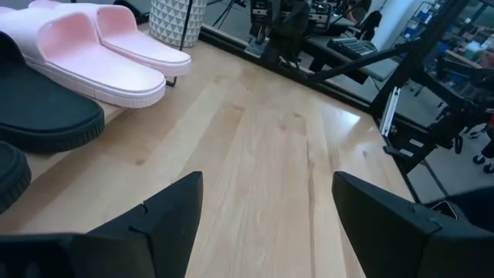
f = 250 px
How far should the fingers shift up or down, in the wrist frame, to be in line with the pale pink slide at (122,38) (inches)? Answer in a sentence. In the wrist camera image, the vertical offset of the pale pink slide at (122,38) from the gripper's pointing line is 2.9 inches up.
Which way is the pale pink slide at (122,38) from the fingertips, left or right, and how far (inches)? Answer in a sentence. The off-center distance of the pale pink slide at (122,38) from the gripper centerline is 8.4 inches left.
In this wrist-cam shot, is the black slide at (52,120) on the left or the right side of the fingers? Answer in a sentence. The side of the gripper that the black slide at (52,120) is on is the left.
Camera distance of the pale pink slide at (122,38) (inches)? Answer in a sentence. Relative to the camera, the pale pink slide at (122,38) sits at a depth of 15.5 inches.
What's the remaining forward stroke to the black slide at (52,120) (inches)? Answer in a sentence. Ignoring sideways offset, the black slide at (52,120) is ahead of the fingertips along the tool axis by 4.7 inches.
